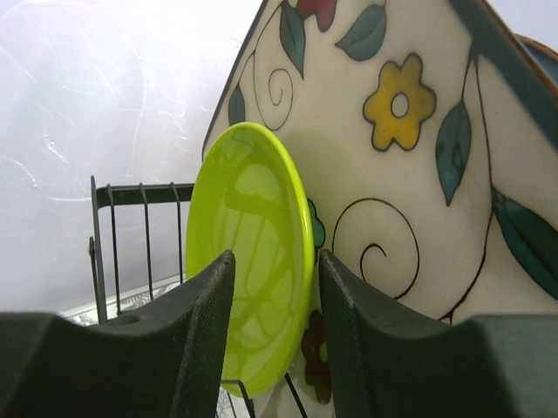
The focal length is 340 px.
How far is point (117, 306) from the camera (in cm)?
44.7
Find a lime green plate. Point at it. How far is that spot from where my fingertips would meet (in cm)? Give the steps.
Where the fingertips would meet: pixel (276, 257), depth ≈ 14.9 cm
Lime green plate: pixel (248, 206), depth ≈ 20.3 cm
Forward = object depth - fingertip depth = 20.3 - 14.9 = 5.4 cm
Right of the fingertips ≈ -1.7 cm
Down from the fingertips ≈ -2.3 cm
Total distance = √(forward² + right² + down²) = √(5.4² + (-1.7)² + (-2.3)²) = 6.1 cm
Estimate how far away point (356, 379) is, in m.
0.076
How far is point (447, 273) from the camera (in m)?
0.107
